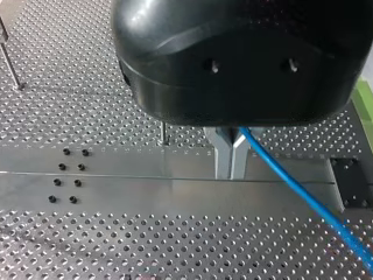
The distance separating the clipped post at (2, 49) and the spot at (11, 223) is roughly 300 mm.
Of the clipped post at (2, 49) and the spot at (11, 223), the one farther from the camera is the clipped post at (2, 49).
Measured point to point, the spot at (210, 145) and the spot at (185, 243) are 187 mm apart.
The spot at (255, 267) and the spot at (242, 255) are 25 mm apart.
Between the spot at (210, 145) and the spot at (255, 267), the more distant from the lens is the spot at (210, 145).
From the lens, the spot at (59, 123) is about 639 mm away.
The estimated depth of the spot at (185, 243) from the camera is 501 mm.
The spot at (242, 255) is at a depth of 493 mm.
